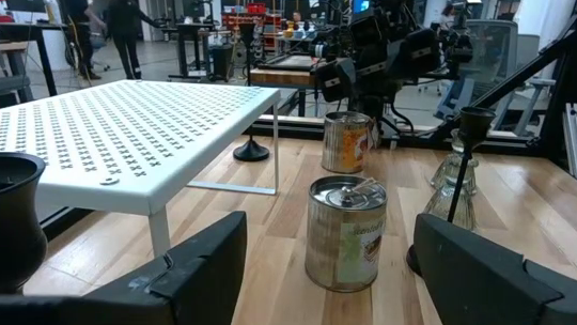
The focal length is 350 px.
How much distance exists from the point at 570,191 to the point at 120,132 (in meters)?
0.649

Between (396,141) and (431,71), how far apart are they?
229 mm

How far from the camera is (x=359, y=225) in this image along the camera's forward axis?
0.981 ft

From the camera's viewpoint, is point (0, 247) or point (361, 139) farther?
point (361, 139)

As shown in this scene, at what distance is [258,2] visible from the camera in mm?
3617

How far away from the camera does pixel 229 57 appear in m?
3.488

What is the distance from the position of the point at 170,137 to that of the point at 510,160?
65.5 centimetres

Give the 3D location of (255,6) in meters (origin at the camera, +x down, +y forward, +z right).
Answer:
(-1.601, 3.634, -0.333)

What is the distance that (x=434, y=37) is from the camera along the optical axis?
1.649ft

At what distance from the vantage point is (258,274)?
13.64 inches

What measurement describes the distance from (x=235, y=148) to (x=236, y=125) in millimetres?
393

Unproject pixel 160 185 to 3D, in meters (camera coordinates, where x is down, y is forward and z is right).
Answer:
(0.013, 0.199, -0.072)

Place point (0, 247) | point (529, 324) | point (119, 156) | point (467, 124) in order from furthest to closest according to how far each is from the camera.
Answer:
point (467, 124)
point (119, 156)
point (0, 247)
point (529, 324)

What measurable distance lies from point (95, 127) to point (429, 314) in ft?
1.104

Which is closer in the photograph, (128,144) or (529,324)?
(529,324)

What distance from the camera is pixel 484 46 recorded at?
6.851 feet

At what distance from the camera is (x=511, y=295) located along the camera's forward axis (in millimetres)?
63

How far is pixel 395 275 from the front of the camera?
0.349 metres

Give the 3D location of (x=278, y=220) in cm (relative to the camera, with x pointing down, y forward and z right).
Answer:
(7.5, 44.2, -1.3)

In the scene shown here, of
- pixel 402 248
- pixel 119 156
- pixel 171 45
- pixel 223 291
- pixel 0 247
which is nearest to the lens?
pixel 223 291

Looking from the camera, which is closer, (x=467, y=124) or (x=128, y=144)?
(x=128, y=144)

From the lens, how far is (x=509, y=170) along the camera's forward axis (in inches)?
24.17

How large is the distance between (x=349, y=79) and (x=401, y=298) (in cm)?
35.0
